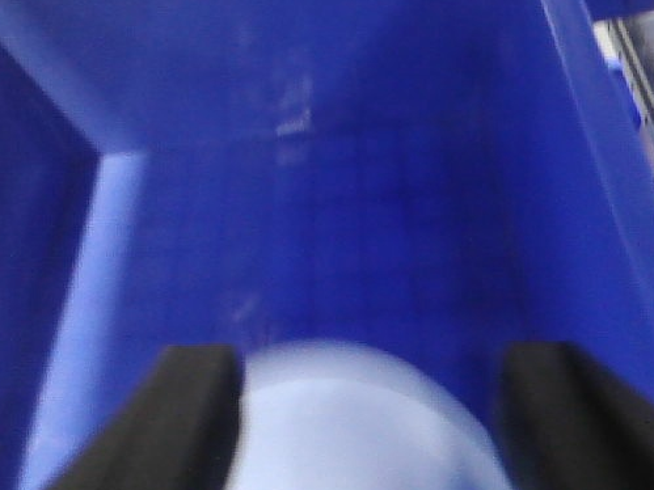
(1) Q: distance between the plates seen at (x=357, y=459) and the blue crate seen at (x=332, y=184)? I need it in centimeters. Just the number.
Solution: 20.3
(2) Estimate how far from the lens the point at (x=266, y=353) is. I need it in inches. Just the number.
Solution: 15.5
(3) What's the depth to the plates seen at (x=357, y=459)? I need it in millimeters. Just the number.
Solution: 320
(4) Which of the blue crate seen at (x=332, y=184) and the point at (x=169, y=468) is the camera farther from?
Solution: blue crate seen at (x=332, y=184)
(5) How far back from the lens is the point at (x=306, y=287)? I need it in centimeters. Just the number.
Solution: 41.7
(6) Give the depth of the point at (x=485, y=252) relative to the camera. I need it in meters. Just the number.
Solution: 0.410
